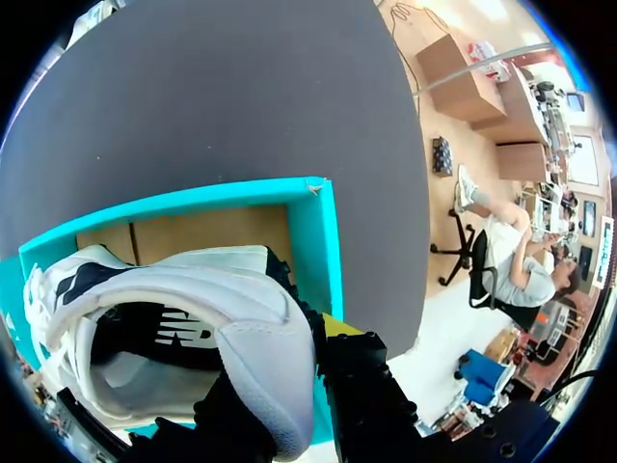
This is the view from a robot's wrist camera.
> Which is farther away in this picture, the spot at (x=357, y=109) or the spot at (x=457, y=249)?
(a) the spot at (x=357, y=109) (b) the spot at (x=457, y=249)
(b)
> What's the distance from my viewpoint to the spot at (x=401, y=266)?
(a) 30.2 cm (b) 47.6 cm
(a)
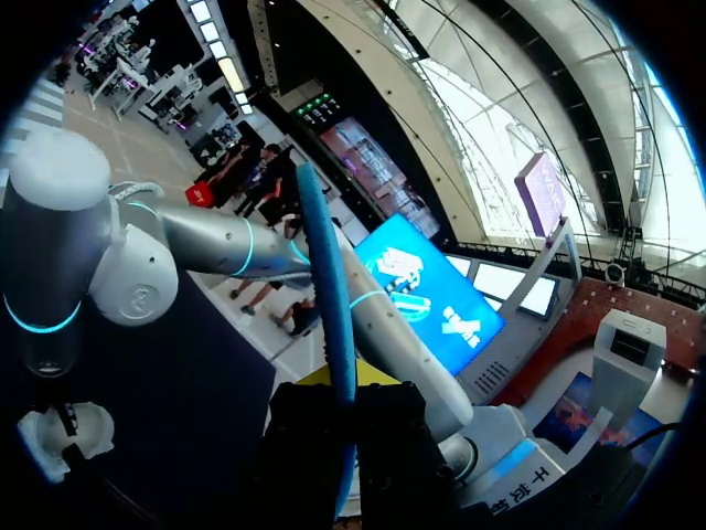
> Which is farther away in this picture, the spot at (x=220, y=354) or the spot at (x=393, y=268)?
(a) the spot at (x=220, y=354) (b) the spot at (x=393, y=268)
(b)
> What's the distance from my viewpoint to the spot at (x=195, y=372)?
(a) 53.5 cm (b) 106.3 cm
(a)
